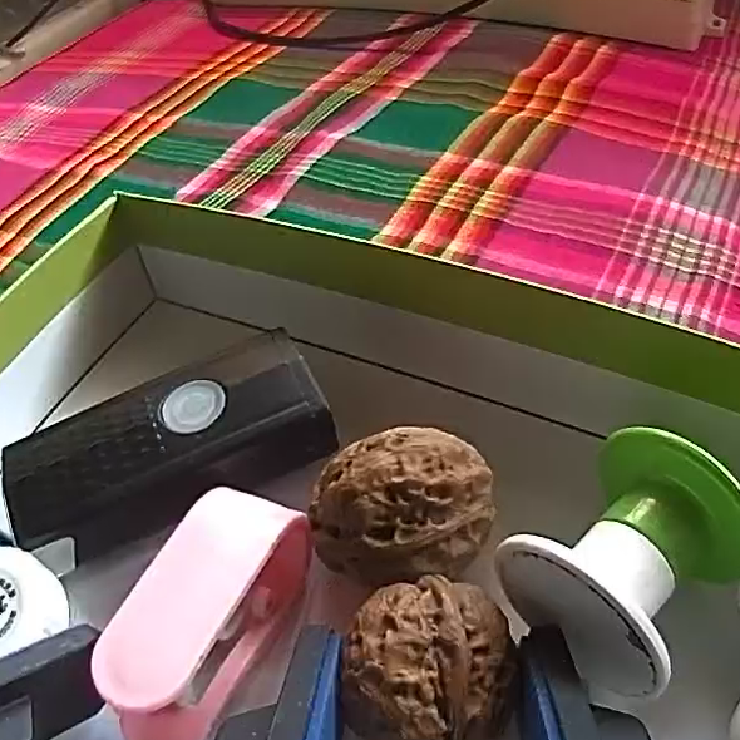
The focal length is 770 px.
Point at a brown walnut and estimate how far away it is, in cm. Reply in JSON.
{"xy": [429, 682], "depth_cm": 10.4}
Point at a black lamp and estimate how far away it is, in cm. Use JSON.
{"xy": [166, 444], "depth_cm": 13.4}
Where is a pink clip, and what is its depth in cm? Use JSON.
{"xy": [203, 620], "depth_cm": 11.2}
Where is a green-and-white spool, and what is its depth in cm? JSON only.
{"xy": [630, 570], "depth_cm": 10.6}
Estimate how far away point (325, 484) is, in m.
0.125
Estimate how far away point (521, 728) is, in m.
0.110
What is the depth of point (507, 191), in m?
0.211
